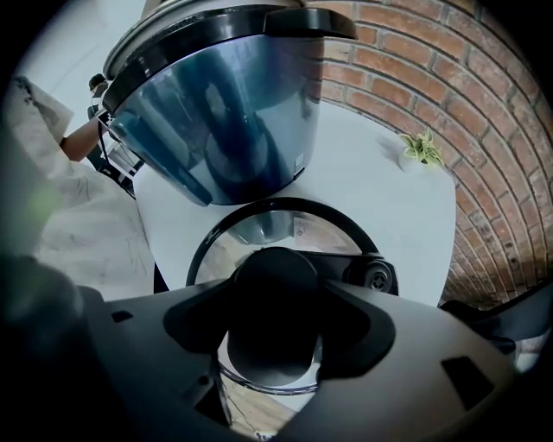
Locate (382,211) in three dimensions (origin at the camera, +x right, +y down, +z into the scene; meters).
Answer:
(0.165, -0.010, 0.176)

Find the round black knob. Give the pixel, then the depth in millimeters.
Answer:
[276, 302], 88 millimeters

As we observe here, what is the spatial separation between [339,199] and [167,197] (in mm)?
341

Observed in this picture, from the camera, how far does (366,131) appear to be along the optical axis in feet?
0.810

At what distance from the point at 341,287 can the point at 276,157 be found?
5.14 inches

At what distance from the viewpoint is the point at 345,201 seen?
0.188 meters

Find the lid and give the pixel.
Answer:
[260, 225]

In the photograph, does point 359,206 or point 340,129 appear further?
point 340,129

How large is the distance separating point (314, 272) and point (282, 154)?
0.116m

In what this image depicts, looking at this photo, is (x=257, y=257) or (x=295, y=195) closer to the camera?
(x=257, y=257)

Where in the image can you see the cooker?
(215,130)

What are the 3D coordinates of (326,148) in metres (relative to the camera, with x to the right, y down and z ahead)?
(0.096, -0.138, 0.234)

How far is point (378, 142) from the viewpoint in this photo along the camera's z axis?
232mm

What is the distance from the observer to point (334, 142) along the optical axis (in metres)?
0.238

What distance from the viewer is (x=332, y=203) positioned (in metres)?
0.190

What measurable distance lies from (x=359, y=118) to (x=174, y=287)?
0.556 m

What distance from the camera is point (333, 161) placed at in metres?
0.220

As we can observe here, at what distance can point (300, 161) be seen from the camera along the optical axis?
0.160 meters

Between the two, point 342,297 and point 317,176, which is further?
point 317,176

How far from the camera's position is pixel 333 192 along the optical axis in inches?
7.74
